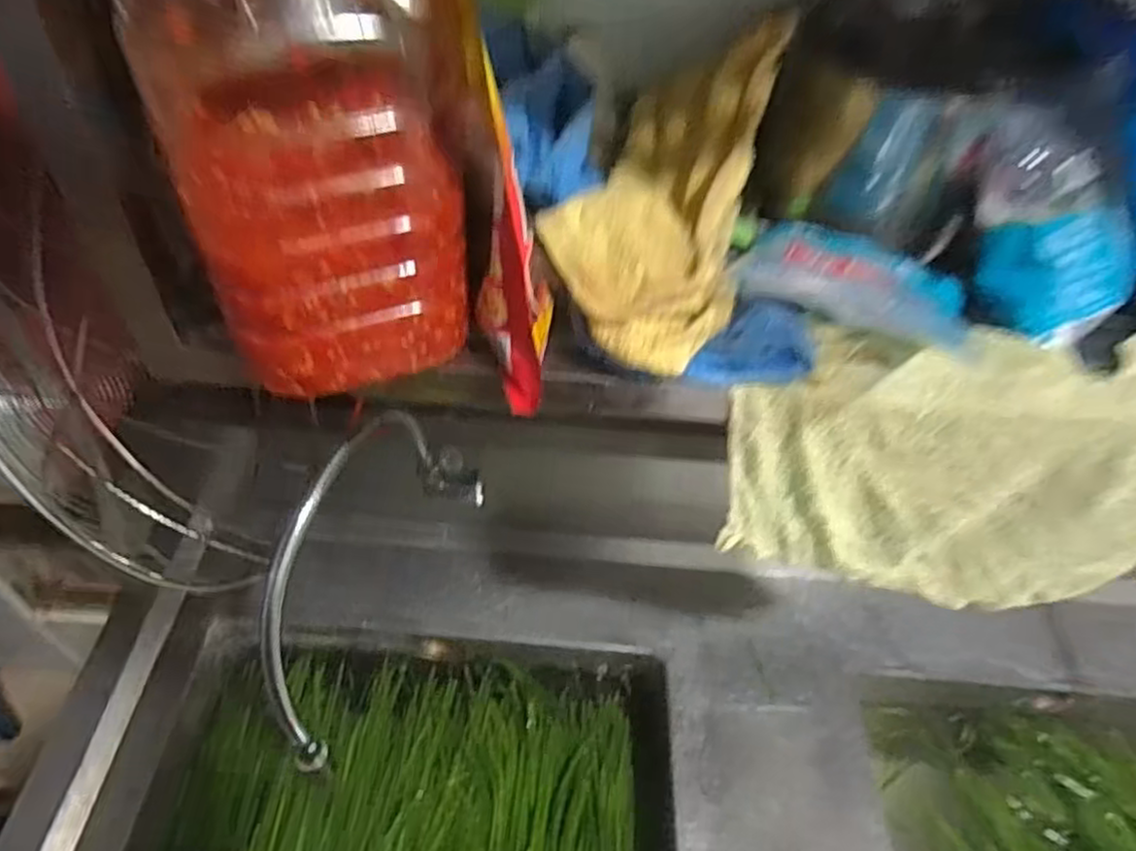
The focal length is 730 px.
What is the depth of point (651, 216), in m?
0.349
